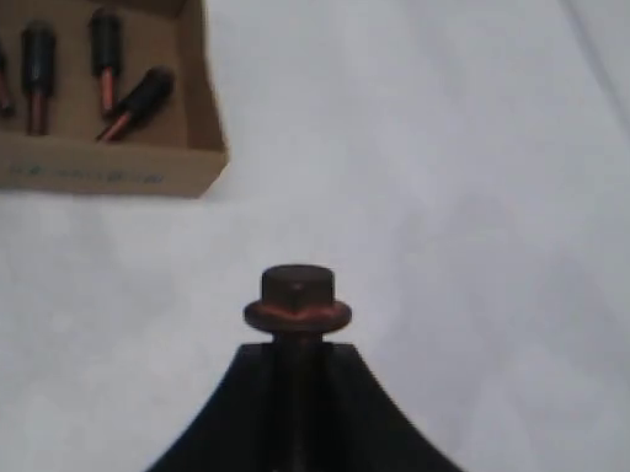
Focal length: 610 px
Prompt: Which object has the greater depth, the bolt seen at x=297, y=310 or the cardboard box seen at x=81, y=173?
Response: cardboard box

Prompt: Seen from the camera, which is farther off, the surface at x=321, y=213 or the surface at x=512, y=315?
Response: surface at x=512, y=315

Prompt: The surface at x=340, y=408 from the surface at x=282, y=375, distance in centimetres? No need to be exact. Leave out the unit.
Response: 2

Prompt: Let me know how far beyond the surface at x=340, y=408 the surface at x=95, y=417 sits along the viewing direction. (Unit: centimetres) No need to be exact. Leave out the unit.
Response: 24

Prompt: Estimate the distance between the camera and the surface at x=588, y=347. (Unit: centimetres) No need to be exact. Leave out the unit.
Response: 61

Prompt: What's the distance from my viewpoint to the surface at x=416, y=124 in centimetres? No need to be exact. Leave out the unit.
Response: 62

Prompt: What distance separates the surface at x=282, y=375 from the camera in centimetres? No need to be exact. Leave out the unit.
Response: 11

